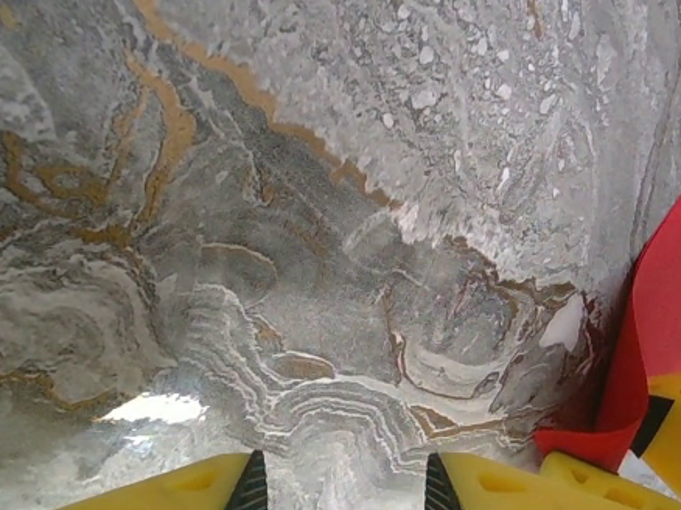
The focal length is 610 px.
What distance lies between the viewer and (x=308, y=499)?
13.5cm

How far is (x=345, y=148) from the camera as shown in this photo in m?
0.106

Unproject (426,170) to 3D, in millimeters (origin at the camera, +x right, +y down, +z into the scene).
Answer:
(17, -17, 120)

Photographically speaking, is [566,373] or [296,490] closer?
[296,490]

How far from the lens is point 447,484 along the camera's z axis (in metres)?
0.080

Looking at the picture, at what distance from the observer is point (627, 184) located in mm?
171

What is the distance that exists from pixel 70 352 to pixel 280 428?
0.047 m

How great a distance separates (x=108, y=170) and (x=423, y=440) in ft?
0.352

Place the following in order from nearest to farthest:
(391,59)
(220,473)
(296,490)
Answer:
(220,473)
(391,59)
(296,490)

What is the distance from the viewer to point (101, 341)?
9.1cm

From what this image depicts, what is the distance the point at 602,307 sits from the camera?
189mm

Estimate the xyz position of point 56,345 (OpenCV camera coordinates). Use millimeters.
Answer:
(-41, 13, 87)

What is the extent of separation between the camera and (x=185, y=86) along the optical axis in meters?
0.085

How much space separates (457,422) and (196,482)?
0.319 ft

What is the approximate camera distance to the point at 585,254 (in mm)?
171

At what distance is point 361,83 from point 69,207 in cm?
5.1

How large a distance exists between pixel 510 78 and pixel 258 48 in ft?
0.195

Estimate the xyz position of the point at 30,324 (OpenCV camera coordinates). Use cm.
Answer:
(-4.3, 1.0, 8.3)

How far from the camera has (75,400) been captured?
0.301ft

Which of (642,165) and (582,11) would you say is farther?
(642,165)

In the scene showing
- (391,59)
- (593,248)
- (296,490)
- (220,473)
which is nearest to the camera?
(220,473)

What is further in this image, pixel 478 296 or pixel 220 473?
pixel 478 296
